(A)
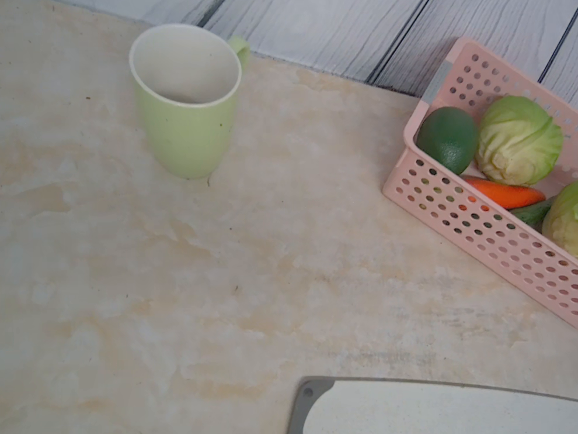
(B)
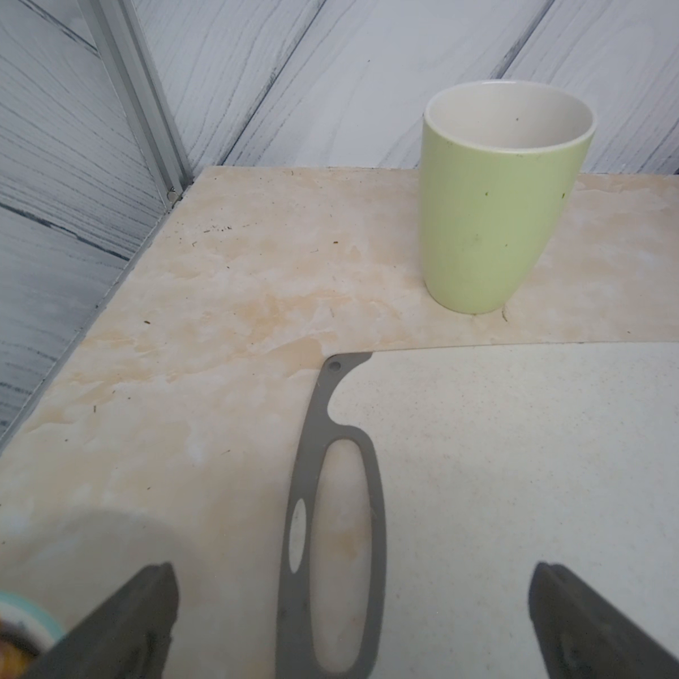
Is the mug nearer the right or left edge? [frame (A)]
Left
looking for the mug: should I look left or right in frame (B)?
Right
